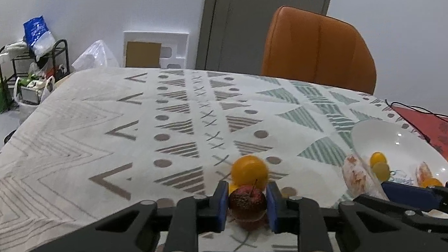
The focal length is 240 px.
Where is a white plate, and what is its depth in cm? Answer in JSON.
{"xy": [405, 151], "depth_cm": 34.0}
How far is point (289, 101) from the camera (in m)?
0.424
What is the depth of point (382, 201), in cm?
14.2
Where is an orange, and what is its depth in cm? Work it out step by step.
Position in the image: (248, 170)
Opposite edges: (231, 168), (268, 174)
Span in the image = √((268 - 231)² + (174 - 168)²) = 37 px
True span ≈ 3.4 cm
Distance from the camera = focal length · true span / span in the image = 240 · 3.4 / 37 = 22.1 cm
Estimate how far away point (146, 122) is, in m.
0.290
